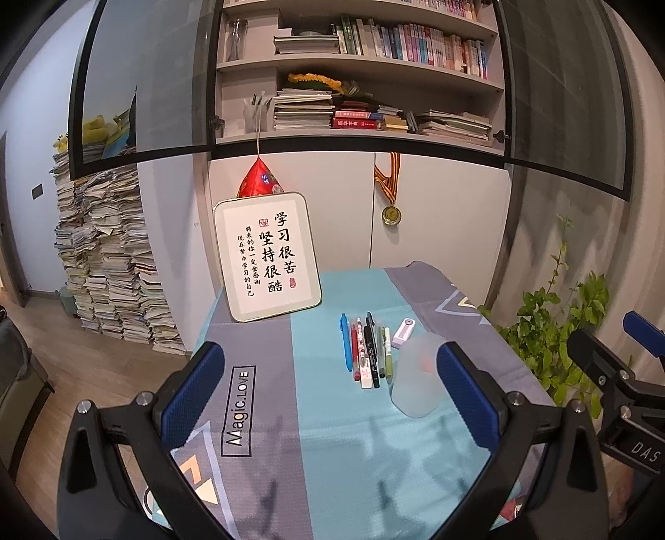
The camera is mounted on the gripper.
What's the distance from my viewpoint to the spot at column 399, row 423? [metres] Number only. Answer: 0.286
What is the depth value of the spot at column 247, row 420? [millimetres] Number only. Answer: 283
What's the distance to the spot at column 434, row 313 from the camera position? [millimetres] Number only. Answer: 503
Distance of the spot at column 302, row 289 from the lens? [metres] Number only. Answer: 0.516
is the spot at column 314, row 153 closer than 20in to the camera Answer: No.
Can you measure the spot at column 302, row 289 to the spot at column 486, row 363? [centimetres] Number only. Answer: 38.2
